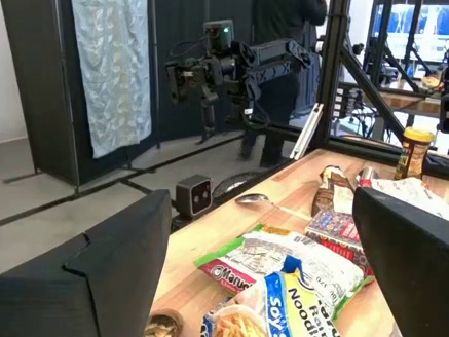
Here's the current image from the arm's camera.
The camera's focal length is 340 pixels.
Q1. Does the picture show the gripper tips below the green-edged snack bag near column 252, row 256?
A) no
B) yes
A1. A

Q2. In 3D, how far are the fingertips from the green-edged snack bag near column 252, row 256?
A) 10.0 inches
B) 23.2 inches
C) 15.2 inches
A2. A

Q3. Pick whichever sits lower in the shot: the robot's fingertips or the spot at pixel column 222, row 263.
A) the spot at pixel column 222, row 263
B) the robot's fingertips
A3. A

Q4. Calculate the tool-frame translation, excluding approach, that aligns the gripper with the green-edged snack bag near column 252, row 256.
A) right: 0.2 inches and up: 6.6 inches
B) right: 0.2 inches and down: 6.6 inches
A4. B

